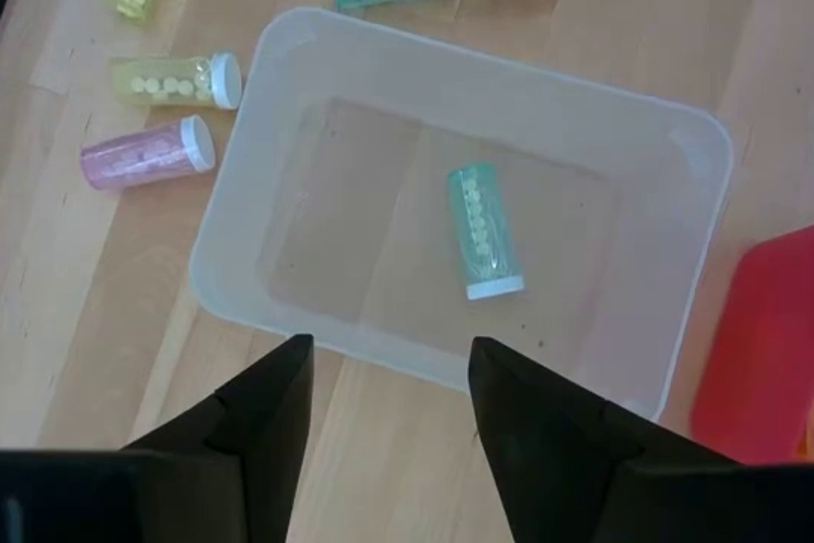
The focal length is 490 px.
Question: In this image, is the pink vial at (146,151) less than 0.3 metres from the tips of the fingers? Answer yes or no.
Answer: Yes

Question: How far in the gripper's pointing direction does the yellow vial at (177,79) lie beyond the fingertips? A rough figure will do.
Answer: 17 centimetres more.

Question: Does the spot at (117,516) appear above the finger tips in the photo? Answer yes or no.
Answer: No.

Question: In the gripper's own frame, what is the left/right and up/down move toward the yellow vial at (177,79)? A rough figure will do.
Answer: Move 10 centimetres to the left and 7 centimetres up.

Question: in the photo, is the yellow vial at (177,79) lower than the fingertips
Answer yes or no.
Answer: No.

